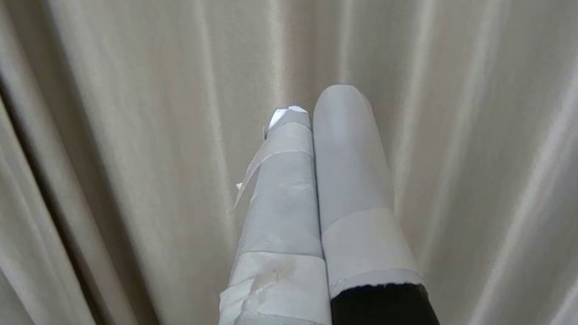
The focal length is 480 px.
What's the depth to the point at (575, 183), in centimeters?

64.7 centimeters

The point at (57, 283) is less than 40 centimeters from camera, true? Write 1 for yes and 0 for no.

0

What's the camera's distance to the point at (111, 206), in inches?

27.4 inches

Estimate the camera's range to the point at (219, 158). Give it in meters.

0.689 meters

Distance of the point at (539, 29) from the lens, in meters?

0.494 meters

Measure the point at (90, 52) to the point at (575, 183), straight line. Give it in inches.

25.0 inches

